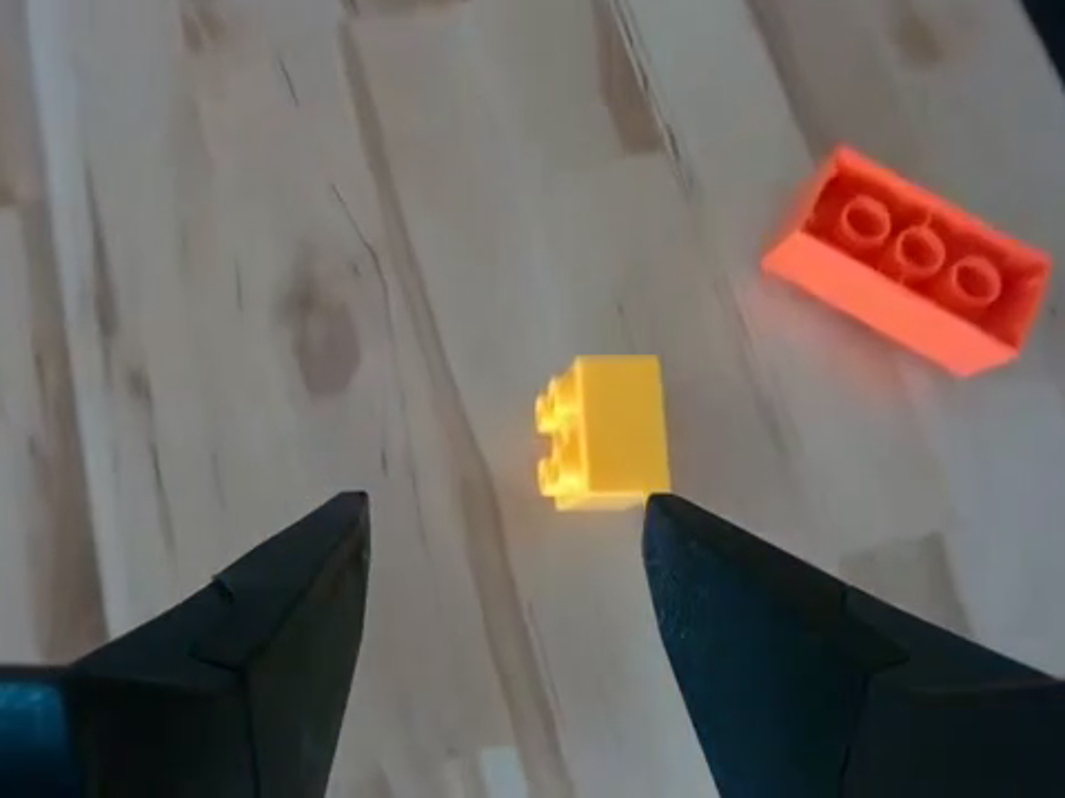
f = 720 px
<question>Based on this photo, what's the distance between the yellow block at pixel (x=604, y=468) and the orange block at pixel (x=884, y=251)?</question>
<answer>10.3 centimetres</answer>
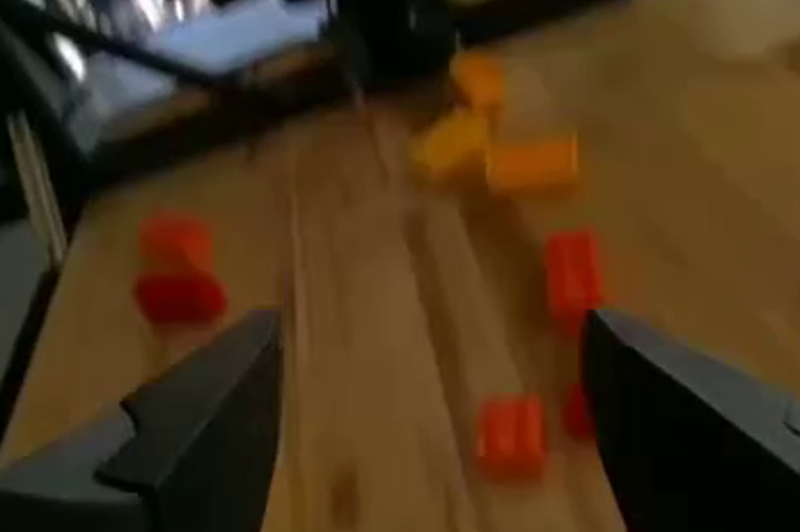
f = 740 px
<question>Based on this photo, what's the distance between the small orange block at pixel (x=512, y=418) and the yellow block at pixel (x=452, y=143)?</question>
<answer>26.5 centimetres</answer>
